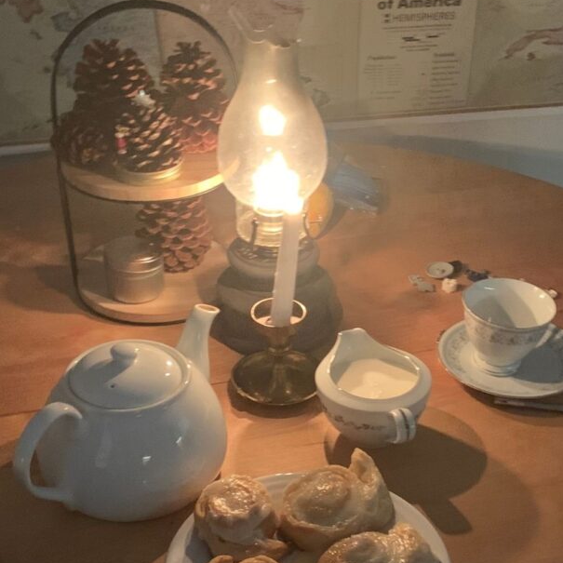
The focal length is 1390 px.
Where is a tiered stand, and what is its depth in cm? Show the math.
Position in the image: (142, 192)
Edges: (127, 1), (146, 321)
Apparent size = √((146 − 127)² + (321 − 1)²) = 321 px
Actual size ≈ 33.9 cm
Distance = focal length × actual size / apparent size = 1390 × 33.9 / 321 = 146.8 cm
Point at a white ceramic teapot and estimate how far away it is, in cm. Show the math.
Position in the image: (128, 429)
Edges: (40, 497), (217, 312)
Apparent size = √((217 − 40)² + (497 − 312)²) = 256 px
Actual size ≈ 21.8 cm
Distance = focal length × actual size / apparent size = 1390 × 21.8 / 256 = 118.4 cm
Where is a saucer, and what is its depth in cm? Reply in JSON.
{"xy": [530, 372], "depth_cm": 138.4}
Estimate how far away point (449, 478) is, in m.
1.26
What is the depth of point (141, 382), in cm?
117.9
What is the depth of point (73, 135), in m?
1.45
